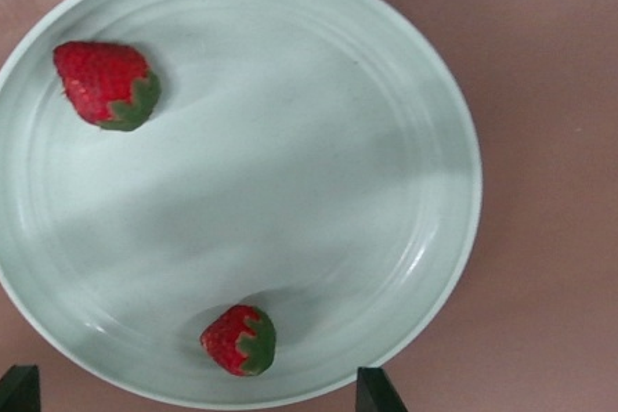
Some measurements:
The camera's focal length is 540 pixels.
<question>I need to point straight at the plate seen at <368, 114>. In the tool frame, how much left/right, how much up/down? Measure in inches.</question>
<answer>Right 2.5in / up 3.2in</answer>
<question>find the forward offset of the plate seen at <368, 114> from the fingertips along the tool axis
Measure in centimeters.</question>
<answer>Approximately 5.9cm</answer>
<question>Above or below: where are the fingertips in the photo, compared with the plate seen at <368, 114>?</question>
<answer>Below</answer>
